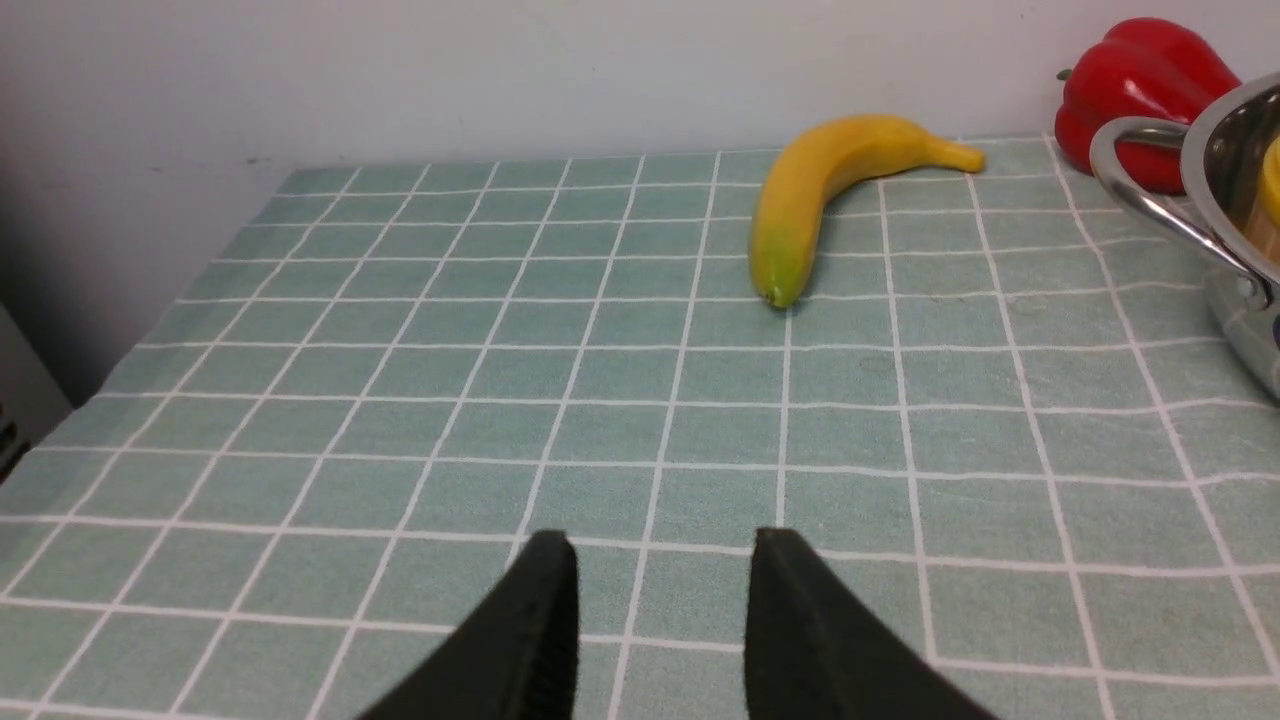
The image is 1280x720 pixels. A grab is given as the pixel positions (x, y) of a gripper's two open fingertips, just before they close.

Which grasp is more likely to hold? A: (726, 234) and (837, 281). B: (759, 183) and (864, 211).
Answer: B

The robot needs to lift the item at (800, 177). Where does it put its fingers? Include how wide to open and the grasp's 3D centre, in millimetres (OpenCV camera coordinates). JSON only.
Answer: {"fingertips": [[753, 179], [871, 217]], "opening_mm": 76, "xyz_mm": [88, -92, 477]}

